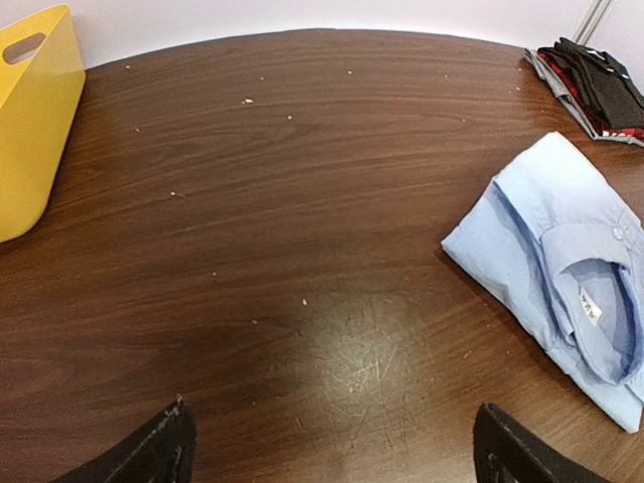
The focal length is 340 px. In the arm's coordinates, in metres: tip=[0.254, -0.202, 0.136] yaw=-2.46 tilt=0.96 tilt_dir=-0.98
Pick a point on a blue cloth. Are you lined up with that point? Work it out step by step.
Blue cloth: pixel (550, 240)
Spot straight below the gripper: (308, 428)
Error right in the picture ≈ 0.181 m
Error up in the picture ≈ 0.122 m
Picture right, in the arm's axes = (cos(yaw), sin(yaw)) = (cos(-2.46), sin(-2.46)) = (-0.777, -0.630)
Picture up, in the arm's axes = (-sin(yaw), cos(yaw)) = (0.630, -0.777)
Move = error right × picture right + error up × picture up = 0.181 × (-0.777, -0.630) + 0.122 × (0.630, -0.777) = (-0.064, -0.209) m
Target = tip + move = (0.254, -0.202) + (-0.064, -0.209) = (0.190, -0.411) m
Distance to move = √((-0.064)² + (-0.209)²) = 0.219 m
Lined up (within 0.02 m)? 0.219 ≥ 0.02, so no
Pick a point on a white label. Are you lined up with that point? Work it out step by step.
White label: pixel (594, 312)
Spot straight below the gripper: (308, 428)
Error right in the picture ≈ 0.226 m
Error up in the picture ≈ 0.065 m
Picture right, in the arm's axes = (cos(yaw), sin(yaw)) = (cos(-2.46), sin(-2.46)) = (-0.777, -0.630)
Picture up, in the arm's axes = (-sin(yaw), cos(yaw)) = (0.630, -0.777)
Move = error right × picture right + error up × picture up = 0.226 × (-0.777, -0.630) + 0.065 × (0.630, -0.777) = (-0.135, -0.193) m
Target = tip + move = (0.254, -0.202) + (-0.135, -0.193) = (0.119, -0.395) m
Distance to move = √((-0.135)² + (-0.193)²) = 0.236 m
Lined up (within 0.02 m)? 0.236 ≥ 0.02, so no
